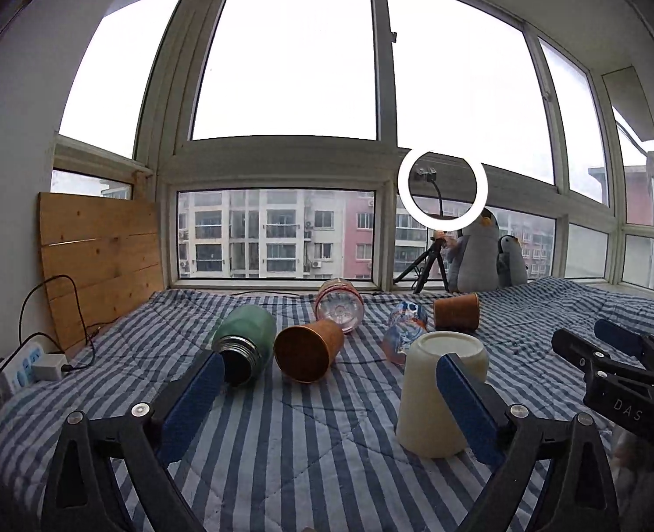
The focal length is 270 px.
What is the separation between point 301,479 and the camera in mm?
158

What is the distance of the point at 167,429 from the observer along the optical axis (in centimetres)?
6.0

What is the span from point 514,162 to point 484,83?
1.190 feet

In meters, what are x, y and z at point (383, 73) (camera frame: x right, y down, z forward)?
(0.186, -0.647, 0.723)

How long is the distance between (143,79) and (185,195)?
17.53 inches

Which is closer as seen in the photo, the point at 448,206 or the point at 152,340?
the point at 152,340

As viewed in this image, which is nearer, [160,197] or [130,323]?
[130,323]

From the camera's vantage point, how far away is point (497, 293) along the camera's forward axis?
2.307ft

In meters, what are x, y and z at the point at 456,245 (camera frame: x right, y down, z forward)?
(0.415, -0.068, 0.798)

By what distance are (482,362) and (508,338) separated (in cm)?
32.9

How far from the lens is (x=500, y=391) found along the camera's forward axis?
0.250 metres

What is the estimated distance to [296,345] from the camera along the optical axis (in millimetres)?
330

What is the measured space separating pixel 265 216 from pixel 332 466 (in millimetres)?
726

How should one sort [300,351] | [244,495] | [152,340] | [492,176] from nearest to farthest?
[244,495]
[300,351]
[152,340]
[492,176]

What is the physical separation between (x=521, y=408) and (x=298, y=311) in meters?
0.532

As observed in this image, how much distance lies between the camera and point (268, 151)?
2.375 ft

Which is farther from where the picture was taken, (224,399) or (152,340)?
(152,340)

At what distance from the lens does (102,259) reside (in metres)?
0.432

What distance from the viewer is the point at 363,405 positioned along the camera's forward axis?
0.851 feet

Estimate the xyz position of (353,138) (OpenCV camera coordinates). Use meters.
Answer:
(0.077, -0.379, 0.742)

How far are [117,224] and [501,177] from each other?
1.183 m

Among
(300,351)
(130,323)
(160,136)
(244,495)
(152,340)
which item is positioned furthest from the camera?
(160,136)

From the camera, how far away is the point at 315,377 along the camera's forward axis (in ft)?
1.013
